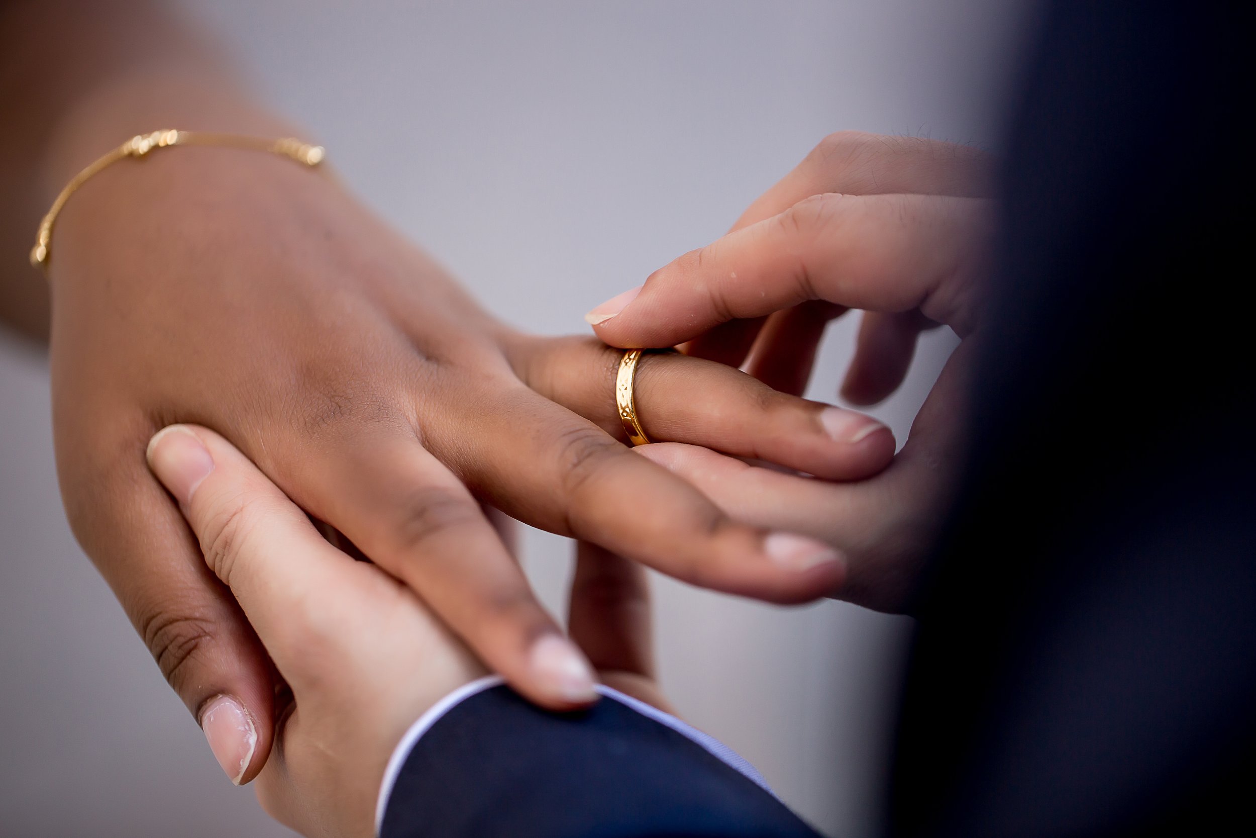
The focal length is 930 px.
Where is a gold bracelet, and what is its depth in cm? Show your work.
Position in the image: (164, 141)
Opposite edges: (40, 221), (322, 146)
Size in the image = √((322 - 40)² + (221 - 146)²) = 292 px
Real size ≈ 6.7 cm
Distance = focal length · real size / size in the image = 930 · 6.7 / 292 = 21.3 cm
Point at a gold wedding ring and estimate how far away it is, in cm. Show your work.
Position in the image: (628, 397)
Opposite edges: (624, 352), (633, 445)
Size in the image = √((633 - 624)² + (445 - 352)²) = 93 px
Real size ≈ 1.7 cm
Distance = focal length · real size / size in the image = 930 · 1.7 / 93 = 17.0 cm
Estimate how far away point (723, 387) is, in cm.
15.9
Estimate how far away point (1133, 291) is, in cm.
11.5
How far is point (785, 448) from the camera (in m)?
0.148
